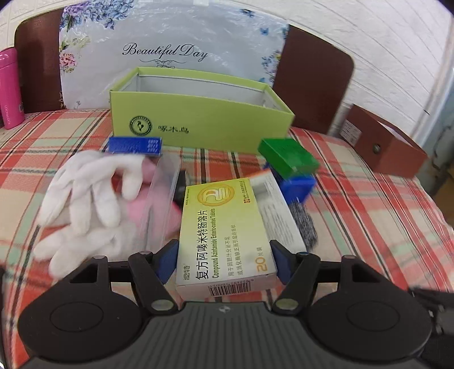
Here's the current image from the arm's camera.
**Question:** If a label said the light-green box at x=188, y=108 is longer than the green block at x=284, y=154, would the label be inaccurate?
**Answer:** no

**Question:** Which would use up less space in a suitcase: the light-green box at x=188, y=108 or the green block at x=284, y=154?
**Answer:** the green block

